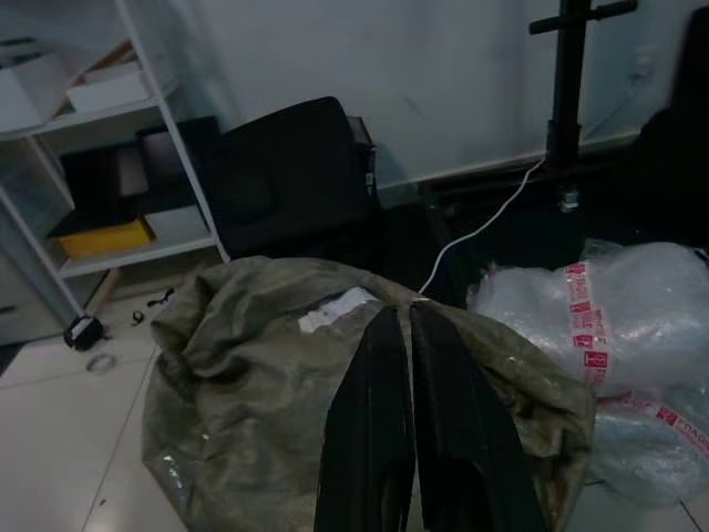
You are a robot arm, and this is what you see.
Input: Which has the larger distance to the camera, pixel column 74, row 510 or pixel column 119, row 365?
Output: Pixel column 119, row 365
Input: how far is pixel column 191, row 364 from pixel column 242, row 432 in real life
Output: 134 mm
Input: the camera and pixel column 80, row 326 less than 900 mm apart?
Output: Nope
Input: ok so pixel column 242, row 432 and pixel column 550, row 153, which one is further away from the camera in this shot
Output: Pixel column 550, row 153
Input: i need the depth for pixel column 651, row 314
Output: 738 mm
Input: Give me the range from the camera to pixel column 191, row 364.
Output: 614 mm
Input: Quick check: how far is pixel column 651, row 314 from pixel column 74, row 510?
Output: 1179 mm
